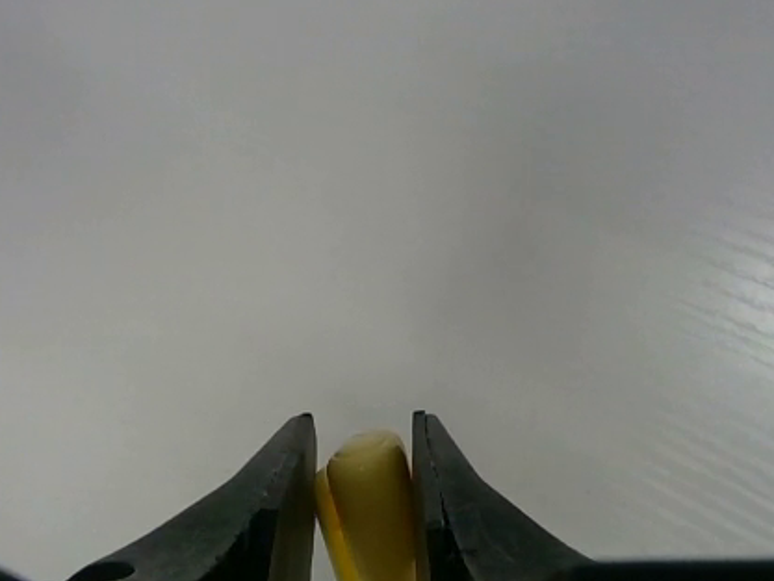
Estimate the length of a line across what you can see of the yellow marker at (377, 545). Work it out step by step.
Real span: about 1.6 cm
Endpoints: (328, 554), (412, 540)
Span in the image = sqrt((412 - 328)^2 + (554 - 540)^2) = 85 px
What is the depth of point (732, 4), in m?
0.192
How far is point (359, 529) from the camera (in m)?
0.126
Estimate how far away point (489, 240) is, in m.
0.207
